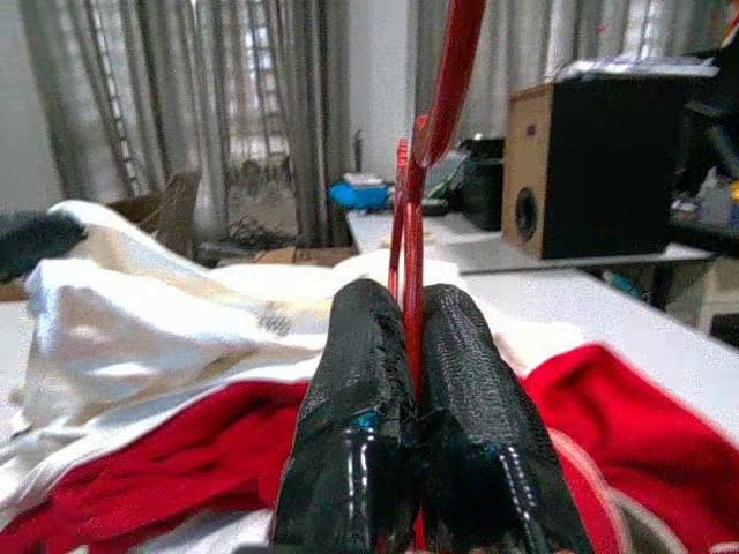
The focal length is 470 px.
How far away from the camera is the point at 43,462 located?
9.69 inches

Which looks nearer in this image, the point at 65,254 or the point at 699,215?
the point at 65,254

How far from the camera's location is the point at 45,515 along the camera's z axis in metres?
0.236

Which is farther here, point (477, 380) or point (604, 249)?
point (604, 249)

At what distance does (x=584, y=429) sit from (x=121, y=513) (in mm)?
234

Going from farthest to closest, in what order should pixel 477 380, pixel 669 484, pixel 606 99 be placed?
pixel 606 99 → pixel 669 484 → pixel 477 380

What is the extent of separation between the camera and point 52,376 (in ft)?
0.888

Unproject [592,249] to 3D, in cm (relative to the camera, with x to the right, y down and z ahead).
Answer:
(44.8, -4.7, 93.1)

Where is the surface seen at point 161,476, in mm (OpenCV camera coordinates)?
(-101, 100, 233)

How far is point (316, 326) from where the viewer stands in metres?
0.267

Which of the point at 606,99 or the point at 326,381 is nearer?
the point at 326,381

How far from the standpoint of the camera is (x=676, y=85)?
0.849 m

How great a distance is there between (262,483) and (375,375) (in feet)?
0.594

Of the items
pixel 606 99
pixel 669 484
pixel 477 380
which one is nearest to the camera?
pixel 477 380

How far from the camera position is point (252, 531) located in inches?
8.77

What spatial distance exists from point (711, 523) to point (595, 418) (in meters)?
0.066

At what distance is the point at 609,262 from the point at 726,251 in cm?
22.0

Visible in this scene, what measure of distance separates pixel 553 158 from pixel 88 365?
83.3cm

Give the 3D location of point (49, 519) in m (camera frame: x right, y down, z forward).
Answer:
(-0.155, 0.121, 0.233)

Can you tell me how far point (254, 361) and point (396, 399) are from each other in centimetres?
21.1

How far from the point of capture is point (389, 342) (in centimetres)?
6.9

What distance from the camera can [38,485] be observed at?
242 millimetres

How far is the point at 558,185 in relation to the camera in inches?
34.97
